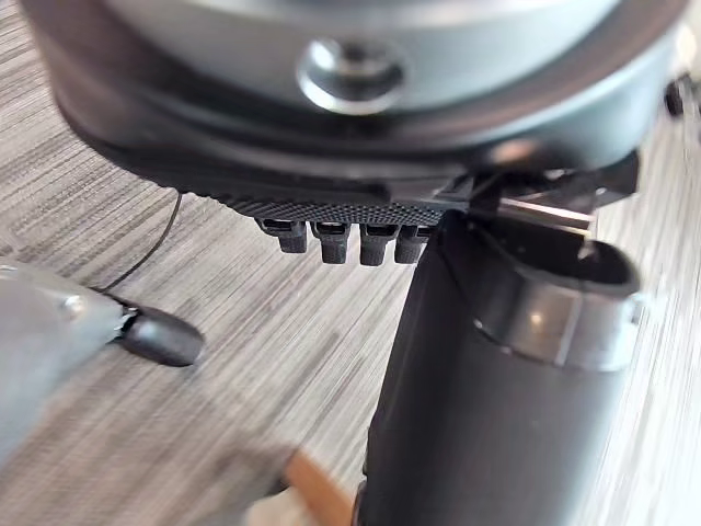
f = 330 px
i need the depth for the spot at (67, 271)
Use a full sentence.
The spot at (67, 271) has a depth from the camera of 49.6 cm.
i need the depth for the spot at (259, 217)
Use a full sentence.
The spot at (259, 217) has a depth from the camera of 9.7 cm.
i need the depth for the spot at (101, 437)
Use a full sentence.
The spot at (101, 437) has a depth from the camera of 49.0 cm.
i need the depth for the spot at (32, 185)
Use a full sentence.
The spot at (32, 185) has a depth from the camera of 49.5 cm.
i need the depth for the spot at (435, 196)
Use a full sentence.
The spot at (435, 196) has a depth from the camera of 6.2 cm.
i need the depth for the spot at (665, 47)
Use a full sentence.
The spot at (665, 47) has a depth from the camera of 3.7 cm.
